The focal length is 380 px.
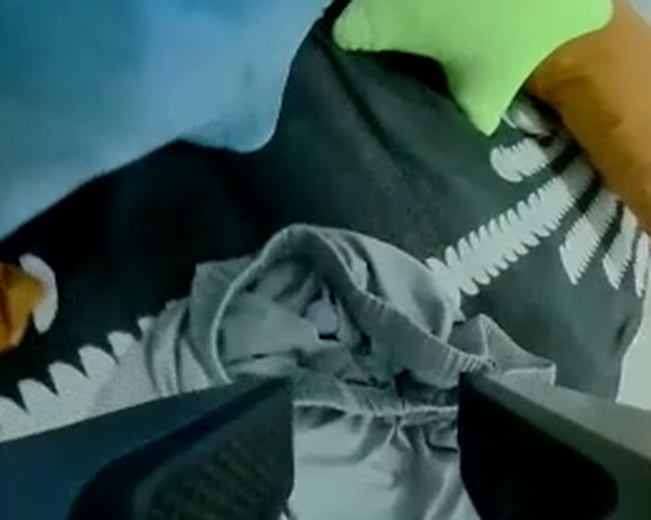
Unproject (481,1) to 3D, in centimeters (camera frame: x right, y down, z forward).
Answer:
(15.4, -25.8, 30.6)

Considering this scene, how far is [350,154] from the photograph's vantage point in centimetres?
35.0

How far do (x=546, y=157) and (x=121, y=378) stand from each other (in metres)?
0.551

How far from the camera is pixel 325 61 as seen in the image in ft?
1.172

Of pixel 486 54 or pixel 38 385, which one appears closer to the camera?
pixel 38 385

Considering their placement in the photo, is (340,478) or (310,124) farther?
(310,124)

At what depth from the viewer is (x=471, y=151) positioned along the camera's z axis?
1.339 ft

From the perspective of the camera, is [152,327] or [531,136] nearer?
[152,327]

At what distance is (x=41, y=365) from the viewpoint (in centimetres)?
20.9

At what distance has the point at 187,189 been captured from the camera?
27.9cm

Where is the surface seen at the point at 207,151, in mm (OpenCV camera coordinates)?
(-96, -84, 293)

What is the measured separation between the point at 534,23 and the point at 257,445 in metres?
0.462

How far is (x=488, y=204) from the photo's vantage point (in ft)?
1.307

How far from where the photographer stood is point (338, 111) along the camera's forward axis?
1.160 feet

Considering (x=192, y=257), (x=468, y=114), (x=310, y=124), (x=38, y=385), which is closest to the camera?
(x=38, y=385)

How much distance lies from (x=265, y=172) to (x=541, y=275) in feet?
1.069

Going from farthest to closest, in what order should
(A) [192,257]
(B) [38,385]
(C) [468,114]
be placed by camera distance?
(C) [468,114] → (A) [192,257] → (B) [38,385]

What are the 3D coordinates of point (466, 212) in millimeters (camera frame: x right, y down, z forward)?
(148, -48, 381)

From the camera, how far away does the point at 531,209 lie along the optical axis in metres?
0.427

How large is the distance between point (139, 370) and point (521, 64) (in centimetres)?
47.8

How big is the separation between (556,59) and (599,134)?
118 millimetres

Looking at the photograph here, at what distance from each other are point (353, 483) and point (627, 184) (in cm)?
49.0

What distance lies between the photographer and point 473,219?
38.2 cm
